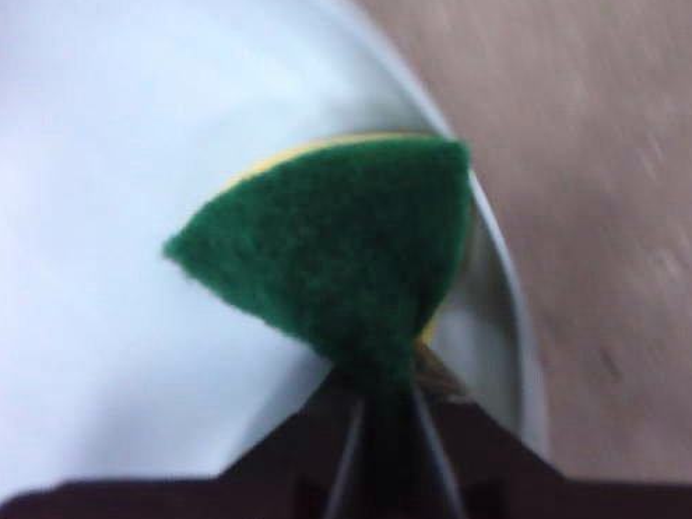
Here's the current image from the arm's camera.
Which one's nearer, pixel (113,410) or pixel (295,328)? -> pixel (295,328)
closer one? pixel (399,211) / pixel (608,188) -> pixel (399,211)
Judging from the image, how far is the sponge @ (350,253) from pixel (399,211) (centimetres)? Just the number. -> 1.5
